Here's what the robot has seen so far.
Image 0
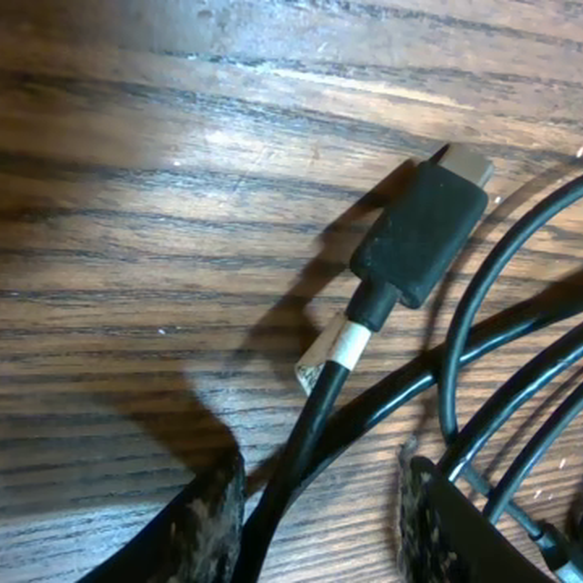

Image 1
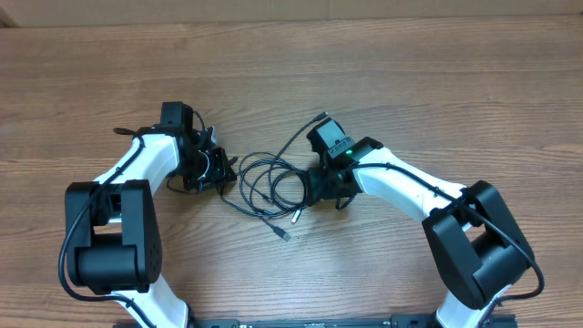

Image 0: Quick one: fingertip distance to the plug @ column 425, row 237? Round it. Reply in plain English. I estimate 5 centimeters.
